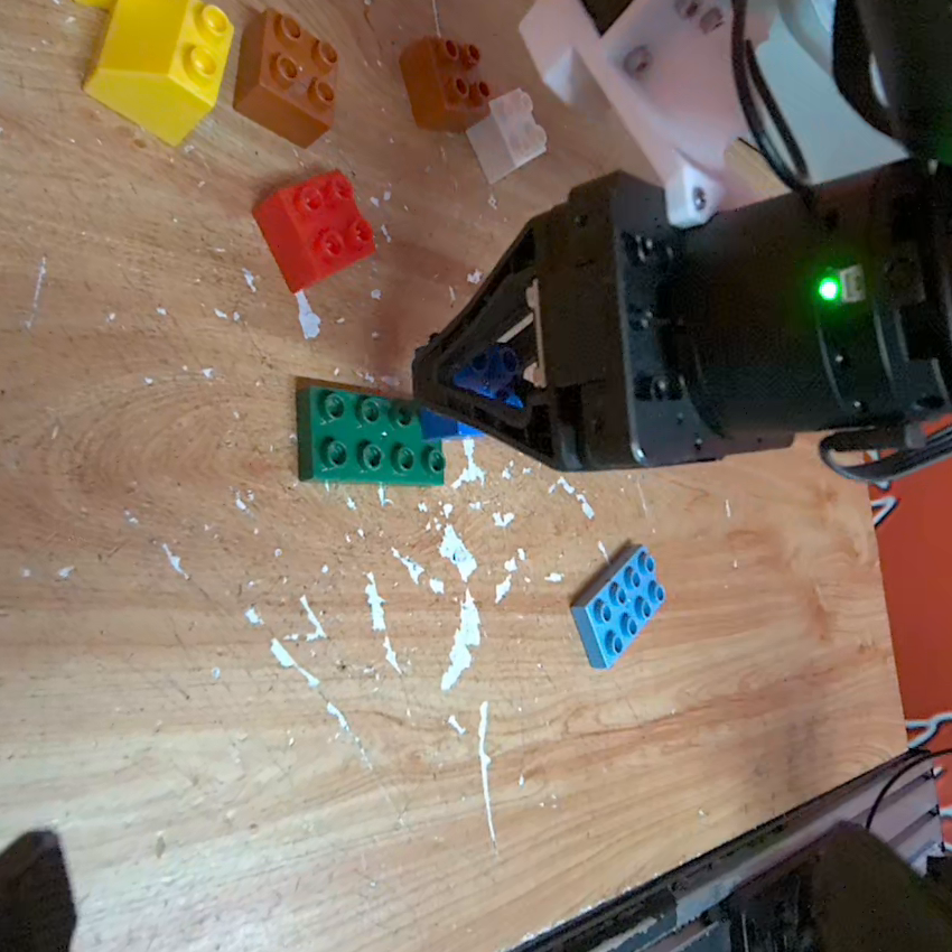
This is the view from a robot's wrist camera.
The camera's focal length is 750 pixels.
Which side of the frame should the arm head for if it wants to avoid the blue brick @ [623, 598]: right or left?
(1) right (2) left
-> 2
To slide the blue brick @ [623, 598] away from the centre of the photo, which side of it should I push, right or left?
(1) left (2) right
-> 1
